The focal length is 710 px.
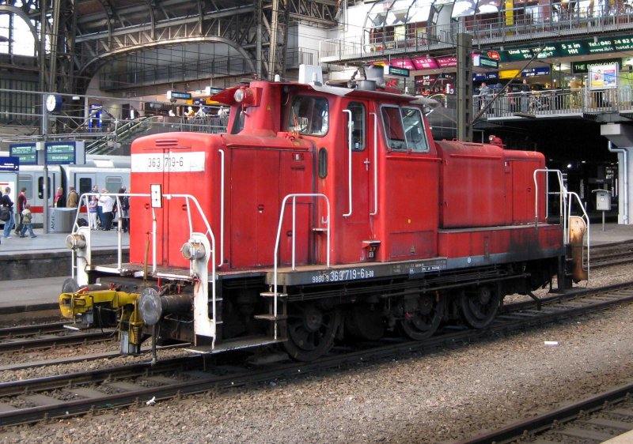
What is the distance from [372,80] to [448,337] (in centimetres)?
385

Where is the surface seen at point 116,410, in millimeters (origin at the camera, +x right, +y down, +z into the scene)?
(-1946, 1838, 6918)

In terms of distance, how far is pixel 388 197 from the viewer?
355 inches

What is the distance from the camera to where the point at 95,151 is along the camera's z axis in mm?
36688

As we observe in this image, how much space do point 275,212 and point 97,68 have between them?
133 feet

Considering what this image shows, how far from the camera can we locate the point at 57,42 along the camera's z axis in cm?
4022

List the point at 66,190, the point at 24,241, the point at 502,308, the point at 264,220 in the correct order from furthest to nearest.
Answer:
the point at 66,190, the point at 24,241, the point at 502,308, the point at 264,220

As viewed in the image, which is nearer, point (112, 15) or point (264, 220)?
point (264, 220)

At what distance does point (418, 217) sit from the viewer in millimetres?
9469

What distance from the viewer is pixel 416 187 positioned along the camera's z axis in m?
9.41

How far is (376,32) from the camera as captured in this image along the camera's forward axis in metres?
39.7

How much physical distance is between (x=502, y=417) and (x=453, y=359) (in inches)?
97.6

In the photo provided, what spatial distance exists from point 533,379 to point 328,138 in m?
3.72

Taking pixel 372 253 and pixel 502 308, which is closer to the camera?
pixel 372 253

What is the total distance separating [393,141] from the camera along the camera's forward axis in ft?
30.1

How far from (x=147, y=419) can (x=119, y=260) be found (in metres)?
2.31

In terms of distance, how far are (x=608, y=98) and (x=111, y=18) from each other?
28613mm

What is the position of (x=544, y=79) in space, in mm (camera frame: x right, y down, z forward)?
(12211, -7640, 38000)

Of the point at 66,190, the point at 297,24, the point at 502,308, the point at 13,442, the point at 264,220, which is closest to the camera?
the point at 13,442

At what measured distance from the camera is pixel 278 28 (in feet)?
115

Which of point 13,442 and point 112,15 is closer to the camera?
point 13,442

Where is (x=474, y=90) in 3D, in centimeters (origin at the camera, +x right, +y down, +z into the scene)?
(858, -716, 3862)

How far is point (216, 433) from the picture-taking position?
629 centimetres
